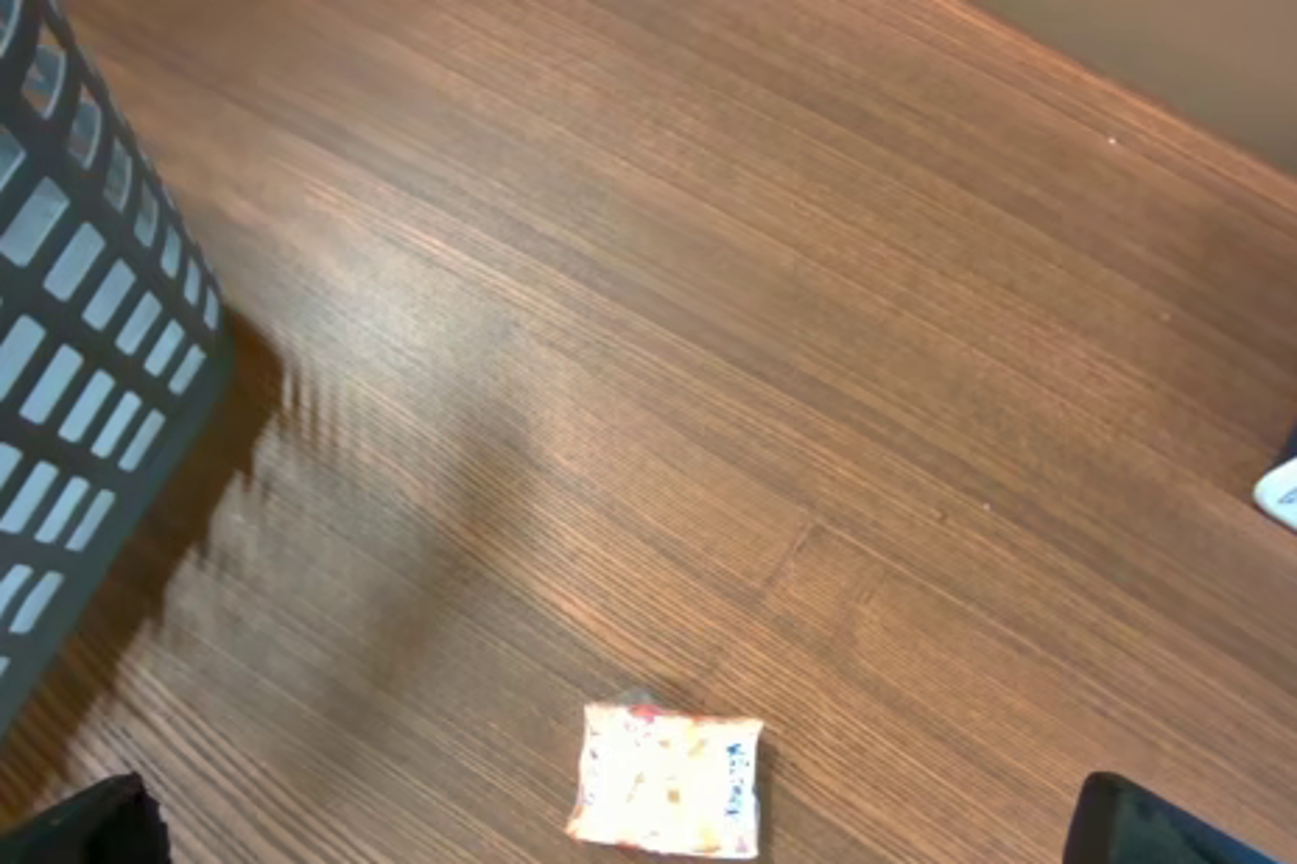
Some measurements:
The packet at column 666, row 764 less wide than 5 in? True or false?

true

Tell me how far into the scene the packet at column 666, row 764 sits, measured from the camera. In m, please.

0.344 m

